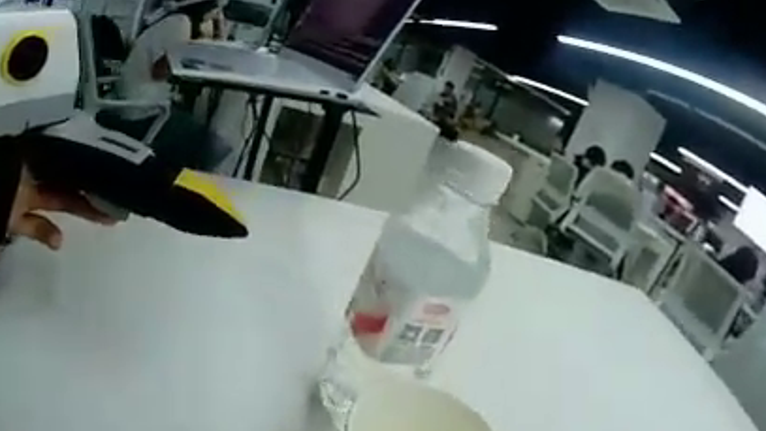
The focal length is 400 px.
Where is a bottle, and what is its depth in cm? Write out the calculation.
Position in the image: (426, 271)
Endpoints: (367, 265), (461, 312)
Span in the image = √((461 − 367)² + (312 − 265)²) = 105 px
Actual span ≈ 5.1 cm
Depth = focal length × actual span / span in the image = 400 × 5.1 / 105 = 19.4 cm
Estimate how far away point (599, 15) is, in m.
2.885
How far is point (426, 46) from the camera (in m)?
4.481
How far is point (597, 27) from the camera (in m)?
3.109
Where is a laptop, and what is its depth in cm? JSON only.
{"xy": [364, 6], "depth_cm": 50.7}
